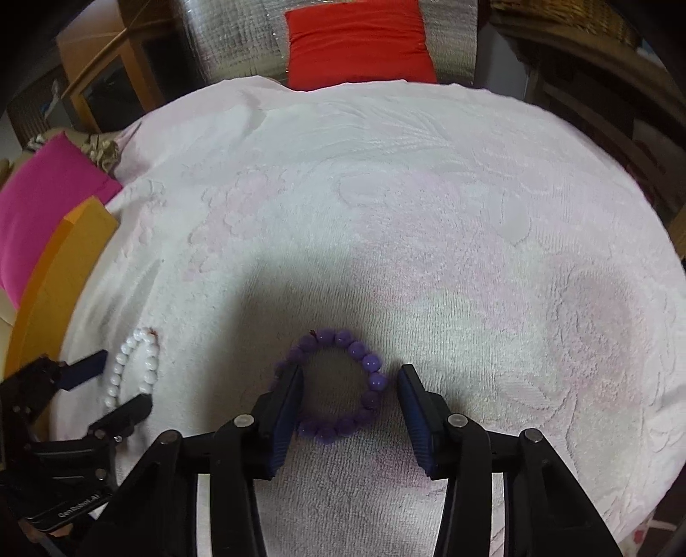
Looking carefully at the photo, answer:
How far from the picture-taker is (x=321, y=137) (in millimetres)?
257

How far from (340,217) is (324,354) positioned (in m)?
0.10

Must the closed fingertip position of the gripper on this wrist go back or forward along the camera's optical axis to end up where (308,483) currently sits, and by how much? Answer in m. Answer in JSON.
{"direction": "back", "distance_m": 0.025}

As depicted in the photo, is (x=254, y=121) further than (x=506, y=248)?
Yes

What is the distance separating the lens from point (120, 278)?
20.1 cm

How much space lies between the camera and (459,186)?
185mm

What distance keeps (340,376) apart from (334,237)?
9.3cm

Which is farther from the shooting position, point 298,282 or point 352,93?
point 352,93

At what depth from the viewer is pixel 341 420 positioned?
11.6 centimetres

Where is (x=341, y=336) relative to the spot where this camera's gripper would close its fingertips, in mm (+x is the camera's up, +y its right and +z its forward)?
(18, -4, 9)

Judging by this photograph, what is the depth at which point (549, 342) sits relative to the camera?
0.12m

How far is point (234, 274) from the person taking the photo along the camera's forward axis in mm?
173

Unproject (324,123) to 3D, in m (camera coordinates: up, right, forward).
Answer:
(0.233, -0.029, 0.286)

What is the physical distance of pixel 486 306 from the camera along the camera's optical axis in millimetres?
136

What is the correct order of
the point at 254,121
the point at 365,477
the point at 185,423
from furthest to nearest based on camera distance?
the point at 254,121
the point at 185,423
the point at 365,477

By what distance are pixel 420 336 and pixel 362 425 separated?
54mm

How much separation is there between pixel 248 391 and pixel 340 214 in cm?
13.4

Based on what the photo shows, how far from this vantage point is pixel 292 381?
4.16 inches

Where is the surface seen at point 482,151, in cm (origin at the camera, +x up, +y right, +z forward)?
(15.6, 14.0, 21.5)

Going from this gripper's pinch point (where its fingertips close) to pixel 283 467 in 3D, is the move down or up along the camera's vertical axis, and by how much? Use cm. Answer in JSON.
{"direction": "down", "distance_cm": 4.6}

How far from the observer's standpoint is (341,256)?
0.17m

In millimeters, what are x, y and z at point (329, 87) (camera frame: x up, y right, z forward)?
(453, -37, 421)

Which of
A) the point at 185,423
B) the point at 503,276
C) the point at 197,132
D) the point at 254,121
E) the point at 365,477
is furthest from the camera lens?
the point at 197,132

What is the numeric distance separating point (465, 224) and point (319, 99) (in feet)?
1.24

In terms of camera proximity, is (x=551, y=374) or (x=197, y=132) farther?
(x=197, y=132)

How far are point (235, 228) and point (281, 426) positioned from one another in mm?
171

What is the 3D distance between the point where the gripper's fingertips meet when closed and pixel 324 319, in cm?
3.4
